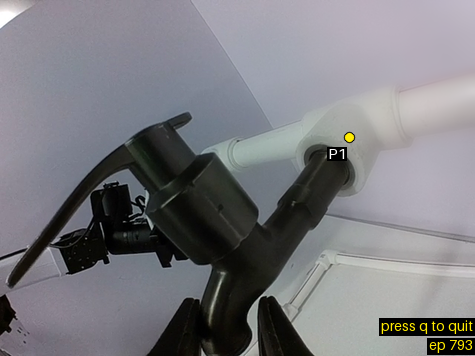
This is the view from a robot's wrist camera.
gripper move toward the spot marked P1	5 centimetres right / 6 centimetres up / 4 centimetres forward
